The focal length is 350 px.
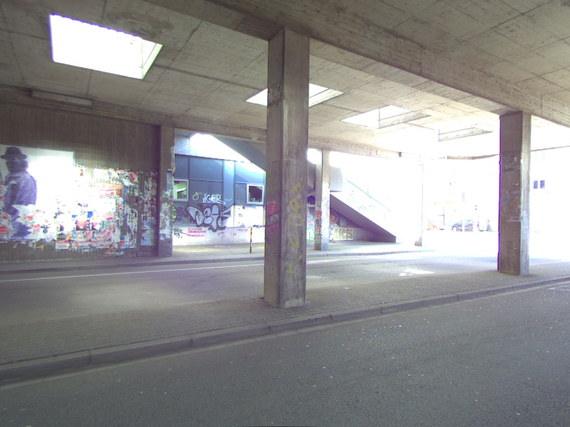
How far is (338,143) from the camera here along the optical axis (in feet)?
54.0

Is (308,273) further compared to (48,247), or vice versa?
(48,247)

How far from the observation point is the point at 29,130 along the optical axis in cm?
1033

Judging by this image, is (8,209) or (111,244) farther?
(111,244)

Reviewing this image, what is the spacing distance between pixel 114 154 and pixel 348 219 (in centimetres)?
1421

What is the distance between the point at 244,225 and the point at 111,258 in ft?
25.3

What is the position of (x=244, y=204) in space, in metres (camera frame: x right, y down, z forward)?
(-2.06, -0.44, 17.98)

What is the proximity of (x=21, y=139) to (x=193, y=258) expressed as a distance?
19.8 feet

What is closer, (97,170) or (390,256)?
(97,170)

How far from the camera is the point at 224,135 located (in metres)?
13.9

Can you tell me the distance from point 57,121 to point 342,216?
50.3 feet

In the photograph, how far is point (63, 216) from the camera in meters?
10.8

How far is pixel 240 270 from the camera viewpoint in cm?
942

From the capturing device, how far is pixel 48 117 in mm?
10553

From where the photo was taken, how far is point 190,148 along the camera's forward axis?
16.4 m

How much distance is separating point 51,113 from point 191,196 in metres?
6.86

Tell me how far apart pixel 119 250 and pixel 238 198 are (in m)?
7.14

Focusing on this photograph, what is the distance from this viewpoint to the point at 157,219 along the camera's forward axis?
12.1 meters

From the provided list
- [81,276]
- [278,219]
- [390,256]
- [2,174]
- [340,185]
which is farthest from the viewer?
[340,185]

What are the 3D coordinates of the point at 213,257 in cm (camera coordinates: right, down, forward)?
(-248, 147, 1209)

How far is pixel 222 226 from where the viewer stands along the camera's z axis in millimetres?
17330

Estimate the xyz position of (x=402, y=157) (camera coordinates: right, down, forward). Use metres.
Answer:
(6.32, -2.89, 18.98)

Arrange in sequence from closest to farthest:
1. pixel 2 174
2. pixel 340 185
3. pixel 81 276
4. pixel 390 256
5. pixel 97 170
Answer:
pixel 81 276 → pixel 2 174 → pixel 97 170 → pixel 390 256 → pixel 340 185
